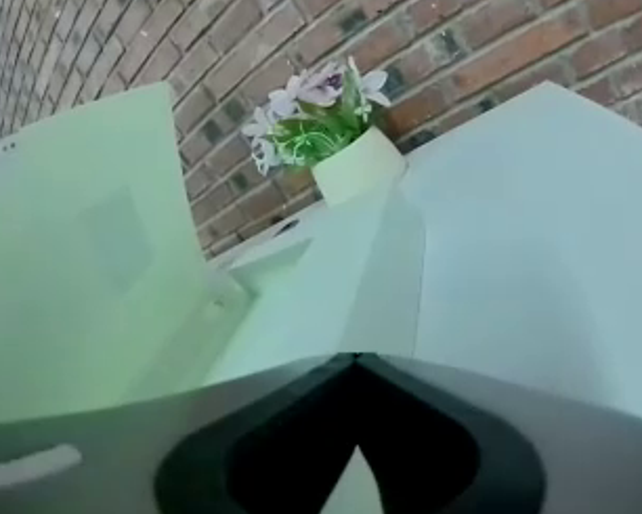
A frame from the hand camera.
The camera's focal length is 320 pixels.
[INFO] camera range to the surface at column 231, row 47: 18.5 inches
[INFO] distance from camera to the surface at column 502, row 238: 7.8 inches
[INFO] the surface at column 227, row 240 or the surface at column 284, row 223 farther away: the surface at column 227, row 240
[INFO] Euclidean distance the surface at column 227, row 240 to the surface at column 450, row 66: 24.2 inches
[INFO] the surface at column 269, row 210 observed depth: 26.3 inches
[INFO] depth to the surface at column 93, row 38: 21.3 inches
